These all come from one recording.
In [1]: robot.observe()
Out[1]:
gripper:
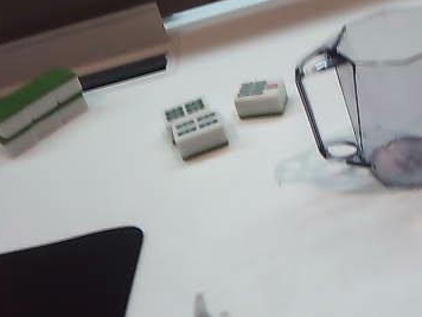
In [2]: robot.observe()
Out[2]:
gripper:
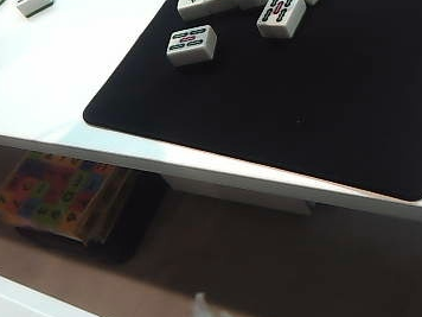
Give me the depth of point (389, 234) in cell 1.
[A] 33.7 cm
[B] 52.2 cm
[A]
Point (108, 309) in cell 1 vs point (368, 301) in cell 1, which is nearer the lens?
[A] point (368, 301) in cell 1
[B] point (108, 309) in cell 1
[A]
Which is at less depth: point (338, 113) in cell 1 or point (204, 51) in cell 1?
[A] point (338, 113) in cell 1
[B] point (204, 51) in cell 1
[A]
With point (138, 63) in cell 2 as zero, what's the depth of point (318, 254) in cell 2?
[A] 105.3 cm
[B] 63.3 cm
[B]
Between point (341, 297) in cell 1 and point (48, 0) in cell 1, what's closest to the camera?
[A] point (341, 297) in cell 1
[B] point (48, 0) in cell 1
[A]
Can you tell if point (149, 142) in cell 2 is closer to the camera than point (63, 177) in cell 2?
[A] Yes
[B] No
[A]
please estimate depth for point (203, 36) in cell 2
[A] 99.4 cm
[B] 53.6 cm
[B]
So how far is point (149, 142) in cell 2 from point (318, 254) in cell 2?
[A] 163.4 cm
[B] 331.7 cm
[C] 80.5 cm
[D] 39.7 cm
[C]
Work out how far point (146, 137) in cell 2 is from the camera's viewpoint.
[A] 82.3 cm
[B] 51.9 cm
[B]
